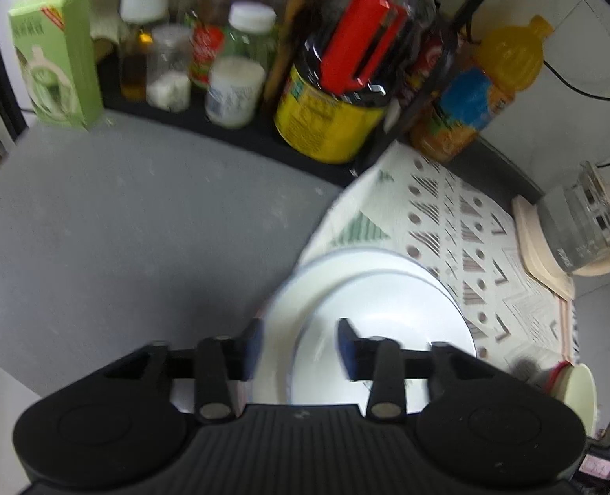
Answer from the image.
| farther item, the spot at <107, 130> vs the spot at <159, 369> | the spot at <107, 130> |
| camera depth of the spot at <267, 38> | 21.3 cm |
| deeper of the spot at <350, 348> and the spot at <119, 427> | the spot at <350, 348> |
| camera-to-spot at <91, 270> distance | 19.5 cm |
| the spot at <226, 214> camera depth | 25.5 cm |
